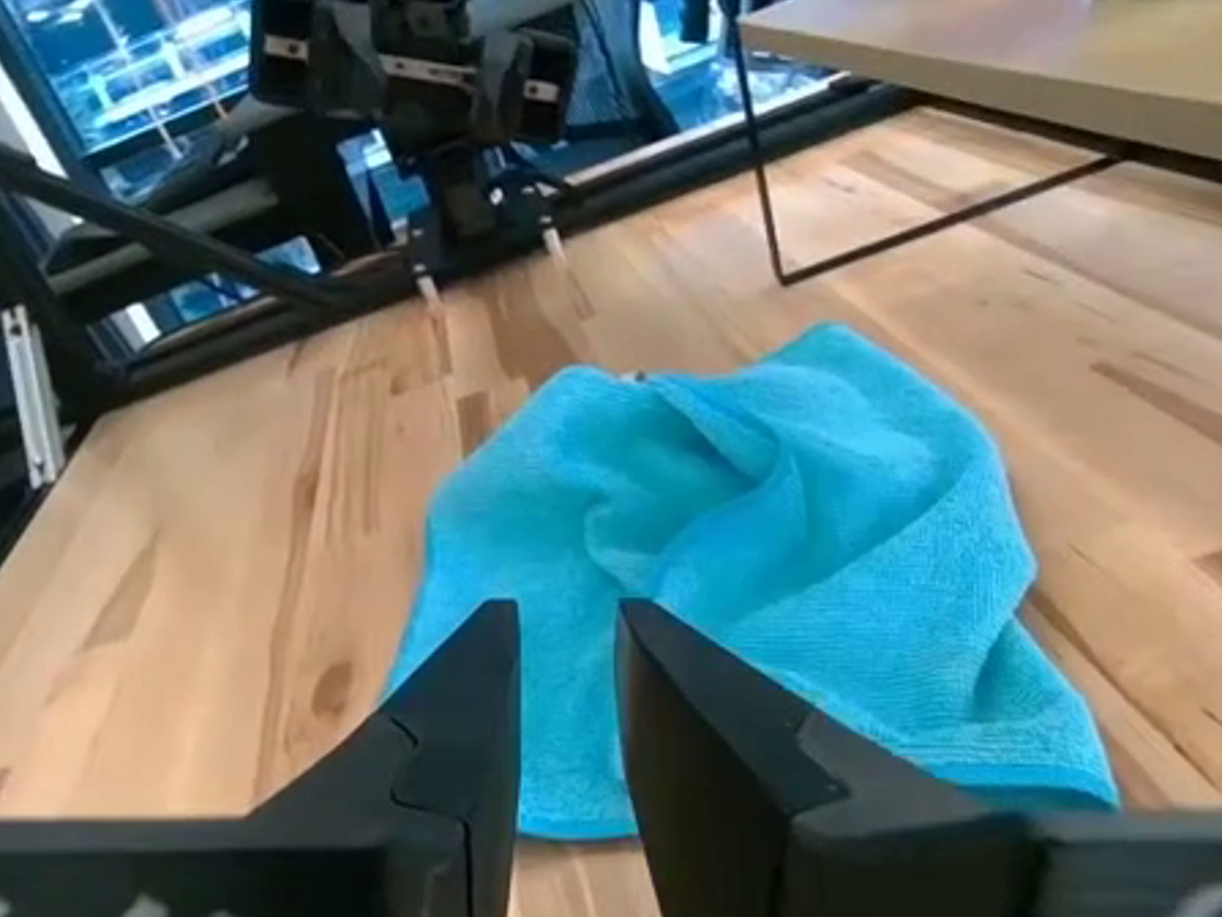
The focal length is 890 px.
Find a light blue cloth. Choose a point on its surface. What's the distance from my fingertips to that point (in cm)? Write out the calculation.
Where the fingertips would meet: at (580, 634), depth: about 10.9 cm
Light blue cloth: at (778, 498), depth: about 30.0 cm
Ahead = object depth - fingertip depth = 30.0 - 10.9 = 19.1 cm
Right of the fingertips: about 8.6 cm
Down from the fingertips: about -1.4 cm
Distance = sqrt(ahead^2 + right^2 + down^2) = sqrt(19.1^2 + 8.6^2 + (-1.4)^2) = 21.0 cm
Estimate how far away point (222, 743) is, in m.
0.350
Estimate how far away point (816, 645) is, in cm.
26.8
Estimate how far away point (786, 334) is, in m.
0.463
